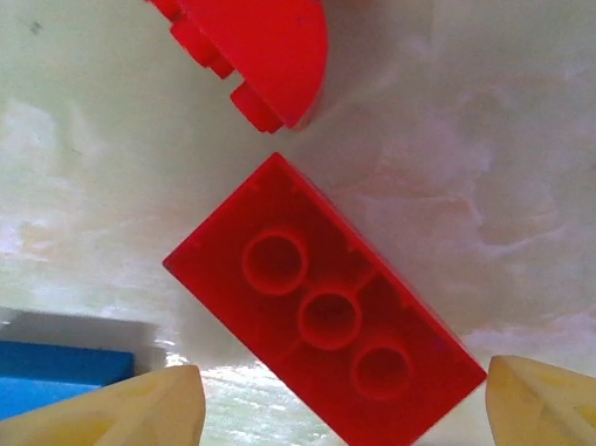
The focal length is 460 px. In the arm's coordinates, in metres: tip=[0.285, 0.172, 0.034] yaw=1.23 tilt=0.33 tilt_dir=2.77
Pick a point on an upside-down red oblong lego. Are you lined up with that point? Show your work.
Upside-down red oblong lego: at (327, 314)
Going straight down, the gripper lands at: (344, 374)
Offset right in the picture: about -0.003 m
Offset up in the picture: about 0.013 m
Picture right, in the arm's axes = (cos(yaw), sin(yaw)) = (cos(1.23), sin(1.23)) = (0.334, 0.942)
Picture up, in the arm's axes = (-sin(yaw), cos(yaw)) = (-0.942, 0.334)
Move = offset right * picture right + offset up * picture up = -0.003 * (0.334, 0.942) + 0.013 * (-0.942, 0.334) = (-0.013, 0.002) m
Target = tip + move = (0.285, 0.172) + (-0.013, 0.002) = (0.272, 0.174) m
Distance to move = sqrt((-0.013)^2 + 0.002^2) = 0.013 m
Lined up (within 0.02 m)? 0.013 < 0.02, so yes
